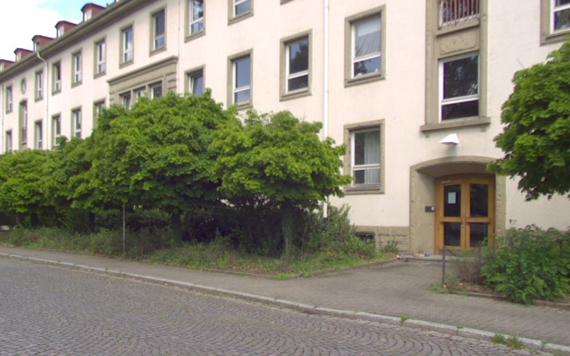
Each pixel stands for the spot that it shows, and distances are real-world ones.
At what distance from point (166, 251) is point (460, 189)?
10.4m

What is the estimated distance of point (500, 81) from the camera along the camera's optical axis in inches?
548

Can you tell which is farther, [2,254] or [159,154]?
[2,254]

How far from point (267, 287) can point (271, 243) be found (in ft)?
12.7

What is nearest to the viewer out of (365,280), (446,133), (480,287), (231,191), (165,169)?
(480,287)

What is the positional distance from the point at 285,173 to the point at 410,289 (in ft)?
11.8

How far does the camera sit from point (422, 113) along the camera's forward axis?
15343 millimetres

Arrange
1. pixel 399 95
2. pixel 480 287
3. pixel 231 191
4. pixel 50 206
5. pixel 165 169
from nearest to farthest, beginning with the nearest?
pixel 480 287
pixel 231 191
pixel 165 169
pixel 399 95
pixel 50 206

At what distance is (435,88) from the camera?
50.1ft

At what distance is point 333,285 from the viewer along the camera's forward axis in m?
10.8

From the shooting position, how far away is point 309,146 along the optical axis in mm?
12301

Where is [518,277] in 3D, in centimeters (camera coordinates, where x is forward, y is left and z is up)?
(903, -398, -166)

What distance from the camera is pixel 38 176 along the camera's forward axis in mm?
22749

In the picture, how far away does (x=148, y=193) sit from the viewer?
14.3 metres

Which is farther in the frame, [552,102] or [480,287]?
[480,287]

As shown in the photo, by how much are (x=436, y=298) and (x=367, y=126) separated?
840 centimetres

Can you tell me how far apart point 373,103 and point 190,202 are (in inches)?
253

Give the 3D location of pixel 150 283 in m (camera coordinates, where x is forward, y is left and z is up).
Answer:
(12.13, 3.25, -2.47)

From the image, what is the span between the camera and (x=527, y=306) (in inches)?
335

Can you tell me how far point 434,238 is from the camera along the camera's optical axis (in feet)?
50.9

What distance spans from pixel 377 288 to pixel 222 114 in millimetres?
8402

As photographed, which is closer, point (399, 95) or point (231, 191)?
point (231, 191)

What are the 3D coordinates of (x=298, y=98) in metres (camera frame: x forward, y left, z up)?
(18.57, -0.47, 2.72)
